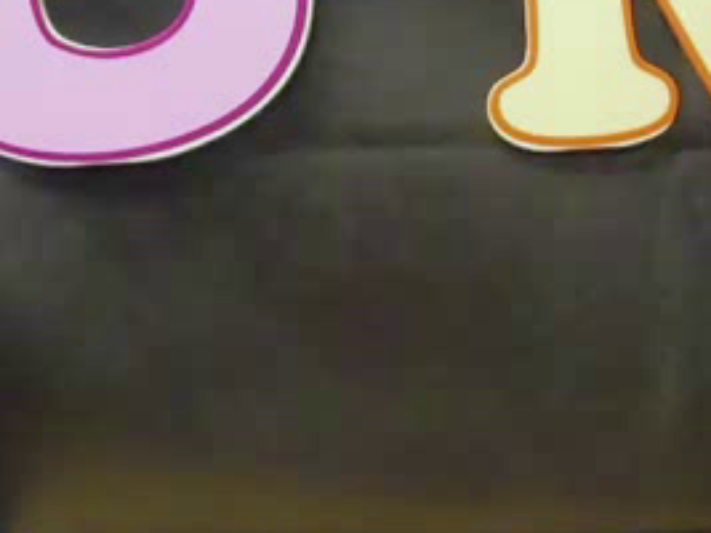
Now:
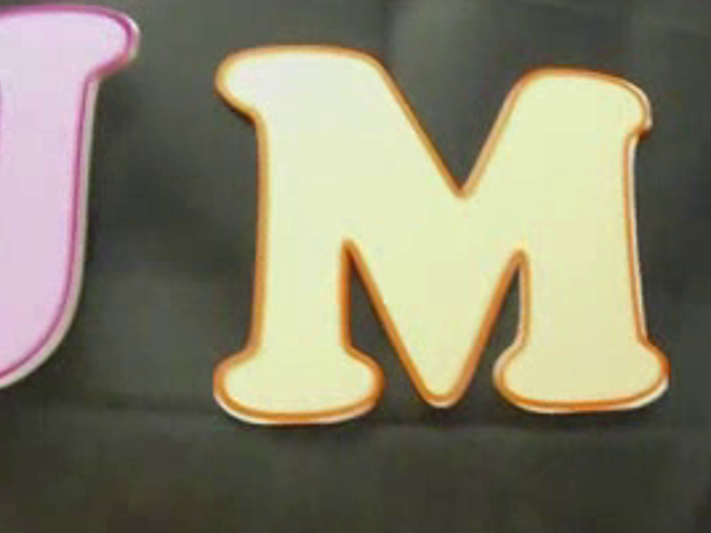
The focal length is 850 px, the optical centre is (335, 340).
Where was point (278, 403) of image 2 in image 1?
[562, 126]
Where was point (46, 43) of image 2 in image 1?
out of view
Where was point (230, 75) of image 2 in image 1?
out of view
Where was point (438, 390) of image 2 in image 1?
out of view
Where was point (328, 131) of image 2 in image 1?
out of view
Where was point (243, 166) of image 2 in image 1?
out of view
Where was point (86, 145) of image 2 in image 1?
out of view
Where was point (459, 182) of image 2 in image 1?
out of view
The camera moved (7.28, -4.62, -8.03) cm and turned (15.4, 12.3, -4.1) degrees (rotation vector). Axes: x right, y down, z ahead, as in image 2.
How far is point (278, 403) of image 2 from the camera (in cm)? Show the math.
In image 1: (562, 126)
Lens distortion: too large to triangulate
Depth by eye ≈ 58.4 cm
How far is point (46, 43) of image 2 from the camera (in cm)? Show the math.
In image 1: out of view, so can't triangulate
Depth by eye ≈ 55.0 cm
